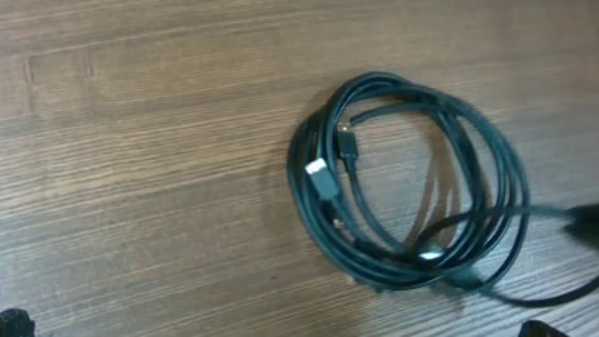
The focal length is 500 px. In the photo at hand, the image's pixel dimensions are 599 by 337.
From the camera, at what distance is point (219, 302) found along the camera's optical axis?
1.005 ft

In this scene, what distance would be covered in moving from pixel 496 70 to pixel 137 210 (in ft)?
1.006

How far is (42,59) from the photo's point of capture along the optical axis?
311mm

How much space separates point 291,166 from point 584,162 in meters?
0.255

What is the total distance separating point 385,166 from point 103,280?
8.03 inches

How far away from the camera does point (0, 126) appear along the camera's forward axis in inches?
11.55

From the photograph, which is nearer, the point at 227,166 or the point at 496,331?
the point at 227,166

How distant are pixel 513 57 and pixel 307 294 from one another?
0.887 feet

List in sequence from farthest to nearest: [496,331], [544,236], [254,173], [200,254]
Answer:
1. [544,236]
2. [496,331]
3. [254,173]
4. [200,254]

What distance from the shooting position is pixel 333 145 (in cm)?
34.8

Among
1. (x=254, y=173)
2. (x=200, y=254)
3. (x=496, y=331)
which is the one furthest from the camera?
(x=496, y=331)

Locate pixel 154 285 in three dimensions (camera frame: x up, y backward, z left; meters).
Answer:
(-0.070, -0.298, 0.087)

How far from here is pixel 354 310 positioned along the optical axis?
0.331 metres

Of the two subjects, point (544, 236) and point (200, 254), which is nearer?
point (200, 254)

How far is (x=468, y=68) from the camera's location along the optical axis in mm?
411

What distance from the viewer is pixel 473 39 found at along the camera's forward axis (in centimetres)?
42.0

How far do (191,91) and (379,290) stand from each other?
7.27 inches

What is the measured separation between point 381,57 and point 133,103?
0.189 metres

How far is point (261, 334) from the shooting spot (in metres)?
0.309

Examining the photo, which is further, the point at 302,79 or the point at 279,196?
the point at 302,79

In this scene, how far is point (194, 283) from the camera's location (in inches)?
11.99

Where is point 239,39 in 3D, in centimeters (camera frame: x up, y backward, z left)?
(9.3, -35.6, 4.3)

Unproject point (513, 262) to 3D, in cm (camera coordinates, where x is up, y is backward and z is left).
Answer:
(-7.0, -37.7, -15.9)
